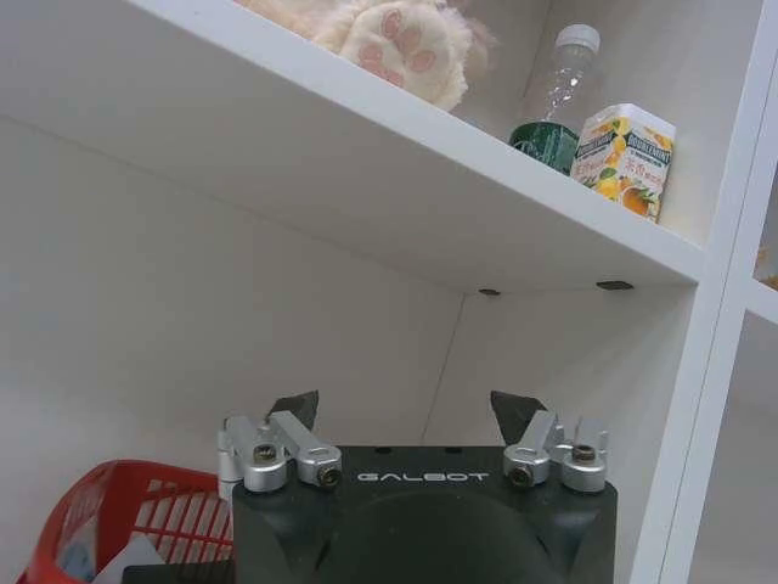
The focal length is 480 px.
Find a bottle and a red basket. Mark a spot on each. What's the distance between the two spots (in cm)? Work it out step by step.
Bottle: at (547, 133), depth ≈ 32.6 cm
Red basket: at (161, 501), depth ≈ 35.6 cm
Offset in the image plane ≈ 38.8 cm
Depth offset = 35.6 − 32.6 = 3.0 cm
Distance = √(offset in the image plane² + depth offset²) = √(38.8² + 3.0²) = 38.9 cm
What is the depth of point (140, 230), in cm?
36.6
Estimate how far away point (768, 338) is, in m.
0.291
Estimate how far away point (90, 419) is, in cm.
35.1
